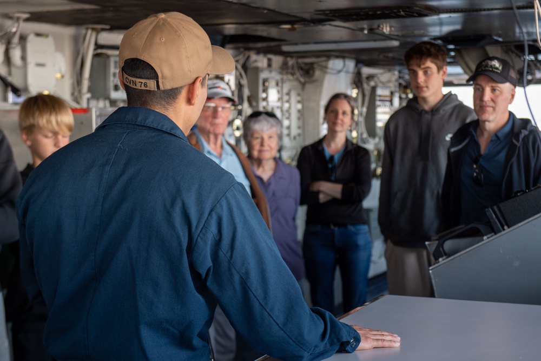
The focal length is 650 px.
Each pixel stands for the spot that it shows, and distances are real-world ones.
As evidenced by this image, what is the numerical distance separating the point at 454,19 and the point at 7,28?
2322 millimetres

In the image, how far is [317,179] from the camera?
3.71 m

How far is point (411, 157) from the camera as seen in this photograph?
320 cm

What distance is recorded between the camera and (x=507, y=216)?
1.97m

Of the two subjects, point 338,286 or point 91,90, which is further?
point 338,286

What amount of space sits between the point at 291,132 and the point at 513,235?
3.72m

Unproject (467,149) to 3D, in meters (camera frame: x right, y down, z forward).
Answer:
(0.80, -0.12, 2.61)

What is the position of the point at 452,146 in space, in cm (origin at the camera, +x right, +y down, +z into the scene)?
(76, -14, 269)

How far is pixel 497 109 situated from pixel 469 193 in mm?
349

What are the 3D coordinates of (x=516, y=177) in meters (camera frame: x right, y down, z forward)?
(0.91, -0.01, 2.39)

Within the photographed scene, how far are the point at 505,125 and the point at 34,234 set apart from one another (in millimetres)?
1856

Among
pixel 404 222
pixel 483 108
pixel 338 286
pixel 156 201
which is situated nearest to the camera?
pixel 156 201

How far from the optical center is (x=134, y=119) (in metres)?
1.27

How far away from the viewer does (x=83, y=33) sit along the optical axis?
3885 mm

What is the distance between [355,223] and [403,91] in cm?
430

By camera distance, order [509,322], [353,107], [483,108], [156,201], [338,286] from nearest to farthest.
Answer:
1. [156,201]
2. [509,322]
3. [483,108]
4. [353,107]
5. [338,286]

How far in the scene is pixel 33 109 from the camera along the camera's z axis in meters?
2.80

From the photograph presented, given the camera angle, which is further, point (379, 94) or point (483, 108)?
point (379, 94)

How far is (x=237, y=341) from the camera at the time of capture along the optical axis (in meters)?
3.53

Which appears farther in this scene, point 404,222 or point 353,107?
point 353,107

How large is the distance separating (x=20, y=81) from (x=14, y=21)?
1.08 feet

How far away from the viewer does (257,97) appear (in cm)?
509

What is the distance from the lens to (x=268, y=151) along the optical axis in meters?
3.25
